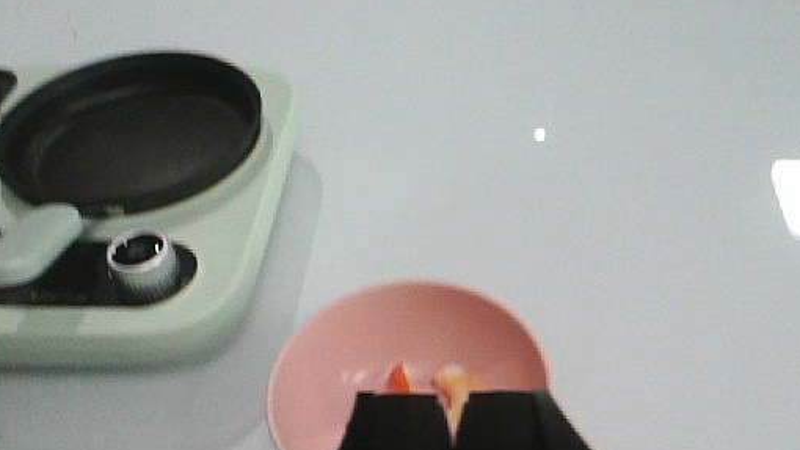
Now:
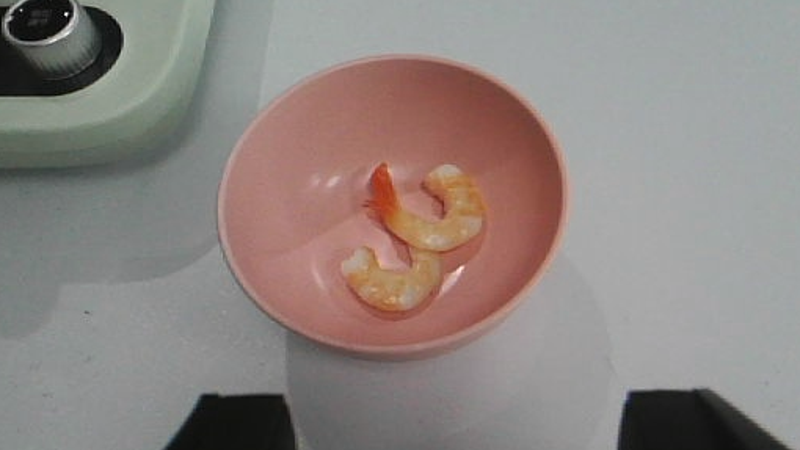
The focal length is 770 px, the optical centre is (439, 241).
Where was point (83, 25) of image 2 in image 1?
[169, 256]
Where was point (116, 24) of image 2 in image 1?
[192, 254]
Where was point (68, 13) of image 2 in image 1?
[158, 247]
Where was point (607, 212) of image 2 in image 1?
[585, 410]
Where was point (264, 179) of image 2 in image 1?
[303, 374]
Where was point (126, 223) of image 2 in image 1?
[179, 414]
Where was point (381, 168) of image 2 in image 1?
[399, 367]
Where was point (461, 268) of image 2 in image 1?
out of view
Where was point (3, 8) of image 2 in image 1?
[106, 243]
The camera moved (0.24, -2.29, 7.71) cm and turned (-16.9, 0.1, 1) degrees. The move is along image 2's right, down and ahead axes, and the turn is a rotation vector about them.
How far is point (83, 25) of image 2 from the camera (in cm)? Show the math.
Same point in image 1: (169, 256)
Lens distortion: small
Corrected for the turn = (169, 256) rotated by (16.9, -0.1, -1) degrees = (155, 28)
Disparity in x = 155 - 83 = 72 px
Pixels from centre = 155 - 439 = -284 px
Depth = (focal length * move right - pixels from centre * move ahead) / disparity = (770 * 0.24 - (-284) * 7.71) / 72 = (184.8 - (-2189.64)) / 72 = 2374.44 / 72 = 33.0 cm
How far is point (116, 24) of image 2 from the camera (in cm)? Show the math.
Same point in image 1: (192, 254)
Lens distortion: small
Corrected for the turn = (192, 254) rotated by (16.9, -0.1, -1) degrees = (179, 26)
Disparity in x = 179 - 116 = 63 px
Pixels from centre = 179 - 439 = -260 px
Depth = (focal length * move right - pixels from centre * move ahead) / disparity = (770 * 0.24 - (-260) * 7.71) / 63 = (184.8 - (-2004.6)) / 63 = 2189.4 / 63 = 34.8 cm
